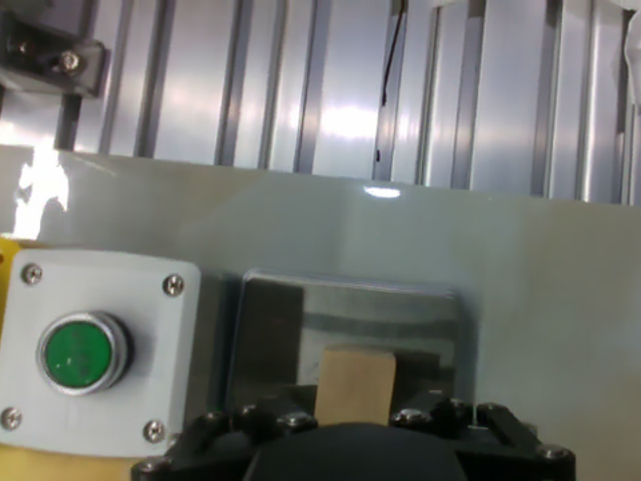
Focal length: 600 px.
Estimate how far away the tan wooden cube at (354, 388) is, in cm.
23.7
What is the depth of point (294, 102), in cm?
30.8
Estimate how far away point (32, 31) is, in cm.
28.7
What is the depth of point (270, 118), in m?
0.307
